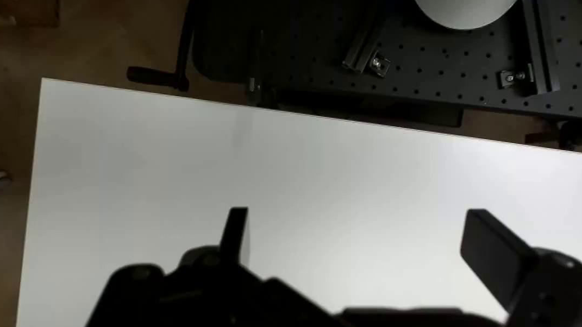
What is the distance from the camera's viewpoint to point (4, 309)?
153.6 centimetres

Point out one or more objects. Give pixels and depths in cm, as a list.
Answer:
- table (314, 168): 61.3 cm

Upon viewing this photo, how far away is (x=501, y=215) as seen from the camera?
0.599 m

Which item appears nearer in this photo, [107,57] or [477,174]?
[477,174]

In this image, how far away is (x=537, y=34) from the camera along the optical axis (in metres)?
0.569

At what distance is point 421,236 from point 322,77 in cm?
28.2

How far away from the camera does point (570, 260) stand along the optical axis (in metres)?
0.117

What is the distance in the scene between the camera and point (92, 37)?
4.932 ft

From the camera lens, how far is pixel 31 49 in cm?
151.6

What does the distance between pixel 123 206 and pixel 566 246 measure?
68.0 cm

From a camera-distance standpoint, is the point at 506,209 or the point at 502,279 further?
the point at 506,209

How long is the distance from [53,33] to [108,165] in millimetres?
1180

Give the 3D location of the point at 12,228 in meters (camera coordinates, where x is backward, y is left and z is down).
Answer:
(-1.525, 1.083, 0.255)

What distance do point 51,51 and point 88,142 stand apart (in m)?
1.127

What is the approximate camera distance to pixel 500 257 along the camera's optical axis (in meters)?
0.134

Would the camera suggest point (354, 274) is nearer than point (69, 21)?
Yes

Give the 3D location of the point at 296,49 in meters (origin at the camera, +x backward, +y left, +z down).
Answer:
(-0.602, -0.009, -0.170)

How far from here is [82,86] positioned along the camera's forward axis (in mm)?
627
